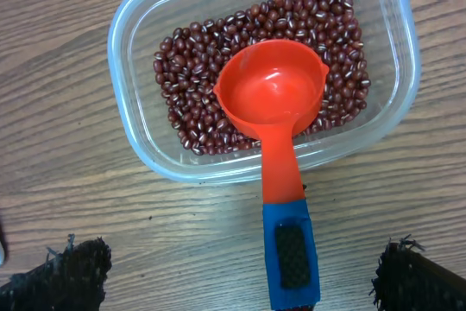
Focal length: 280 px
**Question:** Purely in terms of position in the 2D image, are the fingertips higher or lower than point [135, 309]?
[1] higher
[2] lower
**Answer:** 1

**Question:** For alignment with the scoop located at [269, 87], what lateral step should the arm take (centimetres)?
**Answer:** 1.4 centimeters right

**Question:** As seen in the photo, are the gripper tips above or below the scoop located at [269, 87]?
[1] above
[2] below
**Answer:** 2

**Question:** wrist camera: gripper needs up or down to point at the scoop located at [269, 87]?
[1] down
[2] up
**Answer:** 2

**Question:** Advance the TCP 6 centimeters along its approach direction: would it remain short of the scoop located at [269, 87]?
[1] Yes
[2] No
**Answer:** 1

